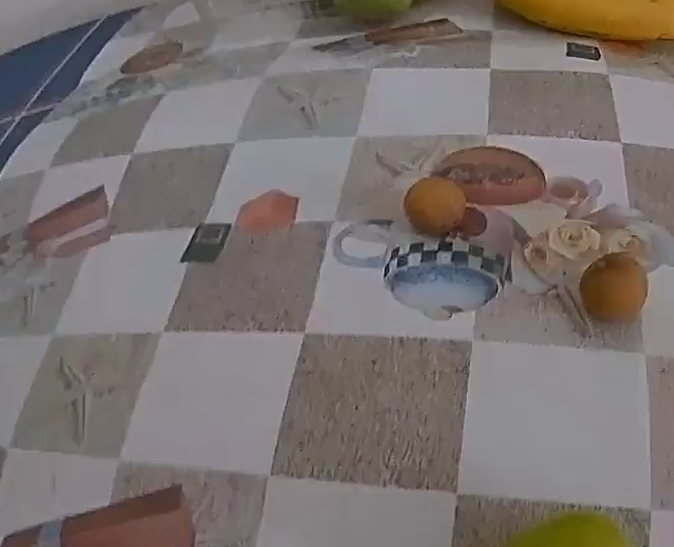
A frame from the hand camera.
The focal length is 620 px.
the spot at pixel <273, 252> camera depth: 11 inches.
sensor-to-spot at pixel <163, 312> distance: 11 inches.
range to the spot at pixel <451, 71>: 14 inches.
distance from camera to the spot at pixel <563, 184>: 11 inches.
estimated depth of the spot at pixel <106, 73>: 18 inches.
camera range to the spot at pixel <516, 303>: 9 inches.
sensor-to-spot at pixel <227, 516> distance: 8 inches.
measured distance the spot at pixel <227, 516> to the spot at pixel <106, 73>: 15 inches.
